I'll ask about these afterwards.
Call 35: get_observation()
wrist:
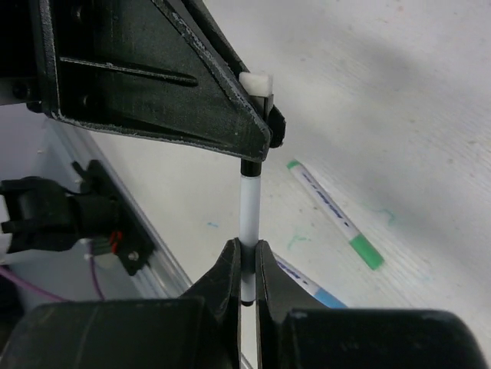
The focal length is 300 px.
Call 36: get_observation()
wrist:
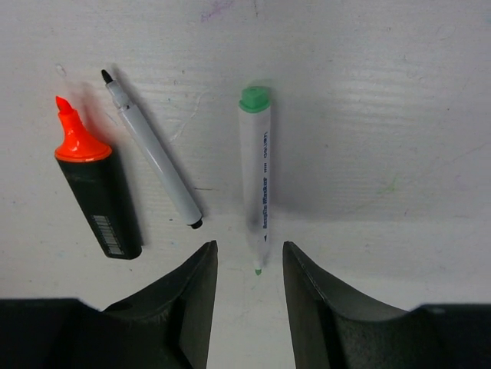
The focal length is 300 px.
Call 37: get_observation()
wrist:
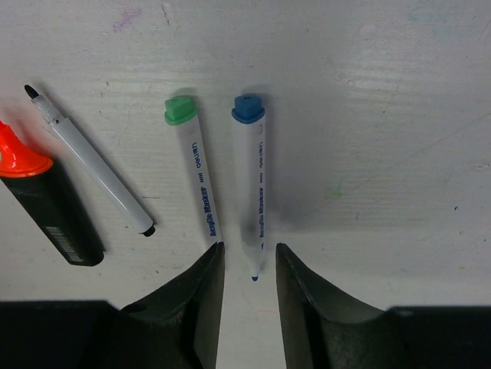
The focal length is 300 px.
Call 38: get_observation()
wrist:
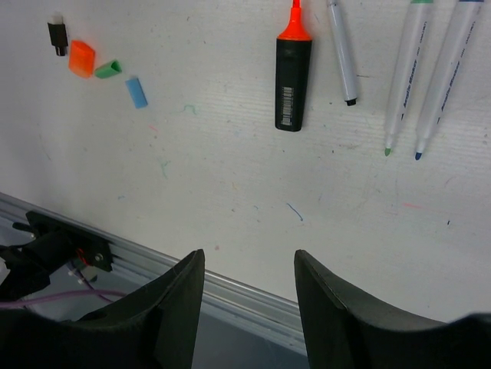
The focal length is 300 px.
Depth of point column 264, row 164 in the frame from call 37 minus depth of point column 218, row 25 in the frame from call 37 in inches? 1.1
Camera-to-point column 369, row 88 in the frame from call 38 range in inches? 9.1
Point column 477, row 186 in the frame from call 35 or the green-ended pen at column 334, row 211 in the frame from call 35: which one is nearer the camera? point column 477, row 186 in the frame from call 35
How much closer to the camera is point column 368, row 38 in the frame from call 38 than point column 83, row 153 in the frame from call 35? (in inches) 12.3
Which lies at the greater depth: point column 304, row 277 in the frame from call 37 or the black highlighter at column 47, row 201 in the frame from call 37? black highlighter at column 47, row 201 in the frame from call 37
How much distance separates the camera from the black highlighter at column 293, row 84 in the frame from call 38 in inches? 9.4
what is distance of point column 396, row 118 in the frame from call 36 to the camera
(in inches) 4.9
